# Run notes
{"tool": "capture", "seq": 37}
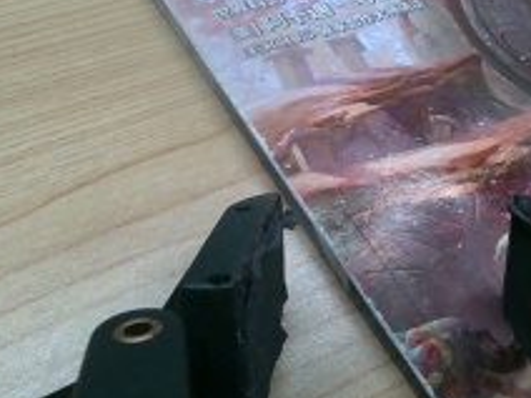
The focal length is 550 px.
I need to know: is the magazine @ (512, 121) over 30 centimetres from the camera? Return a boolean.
false
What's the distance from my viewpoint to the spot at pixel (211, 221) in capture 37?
12.2 centimetres
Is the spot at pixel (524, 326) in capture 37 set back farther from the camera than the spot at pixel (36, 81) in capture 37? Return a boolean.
false
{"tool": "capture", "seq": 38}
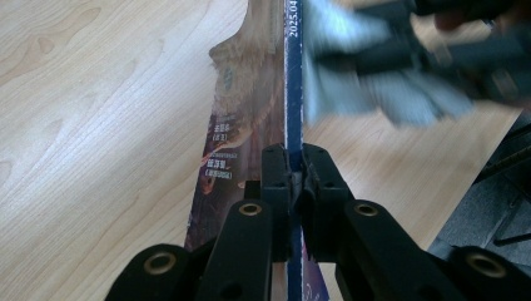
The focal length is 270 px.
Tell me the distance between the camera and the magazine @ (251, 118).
17.1 centimetres
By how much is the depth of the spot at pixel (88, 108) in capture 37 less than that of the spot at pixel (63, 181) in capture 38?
9.2 centimetres
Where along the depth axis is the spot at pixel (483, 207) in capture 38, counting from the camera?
110.5 centimetres
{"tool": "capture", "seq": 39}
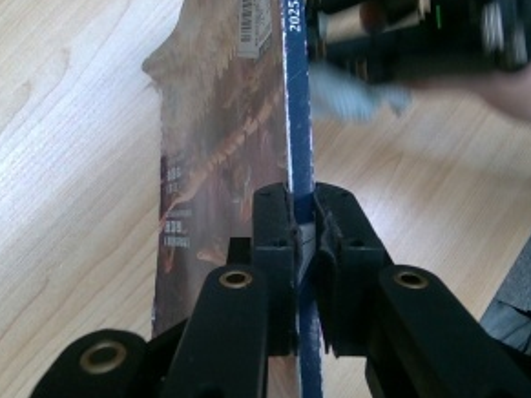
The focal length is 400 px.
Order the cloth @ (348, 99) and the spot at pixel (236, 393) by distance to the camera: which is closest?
the spot at pixel (236, 393)
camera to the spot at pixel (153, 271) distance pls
26.3 centimetres
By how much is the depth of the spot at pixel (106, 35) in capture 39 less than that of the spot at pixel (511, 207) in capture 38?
86.8 centimetres
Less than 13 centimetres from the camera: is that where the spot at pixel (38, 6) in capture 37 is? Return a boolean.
false
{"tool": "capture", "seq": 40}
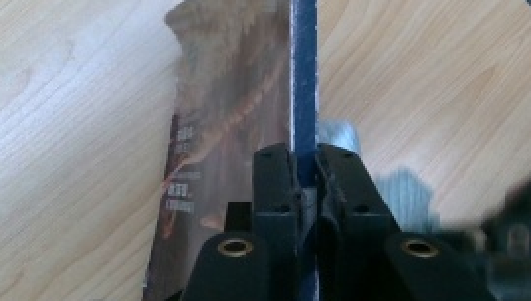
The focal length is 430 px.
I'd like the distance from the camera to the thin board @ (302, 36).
10.8 centimetres
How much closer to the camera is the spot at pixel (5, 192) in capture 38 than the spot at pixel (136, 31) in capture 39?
5.1 centimetres
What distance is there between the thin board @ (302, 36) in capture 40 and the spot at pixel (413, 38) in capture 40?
28.8 centimetres
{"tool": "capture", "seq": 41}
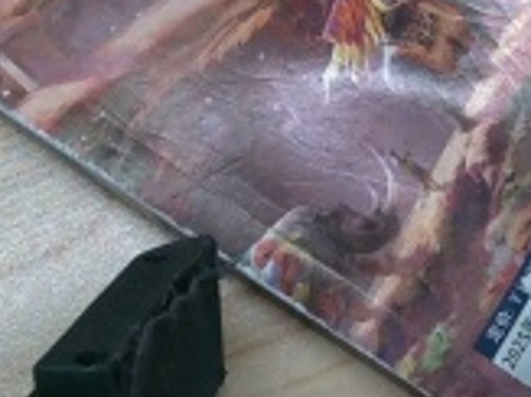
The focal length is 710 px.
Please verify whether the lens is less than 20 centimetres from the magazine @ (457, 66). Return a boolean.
true
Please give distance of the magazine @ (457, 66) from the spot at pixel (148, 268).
6.4 centimetres
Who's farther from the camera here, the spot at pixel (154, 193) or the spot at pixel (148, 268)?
the spot at pixel (154, 193)
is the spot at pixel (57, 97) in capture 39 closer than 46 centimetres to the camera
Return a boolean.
true
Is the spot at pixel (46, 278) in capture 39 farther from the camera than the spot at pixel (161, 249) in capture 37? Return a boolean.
true
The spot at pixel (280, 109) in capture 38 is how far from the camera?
11.8 centimetres
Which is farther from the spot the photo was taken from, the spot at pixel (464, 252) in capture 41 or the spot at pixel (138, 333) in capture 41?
the spot at pixel (464, 252) in capture 41
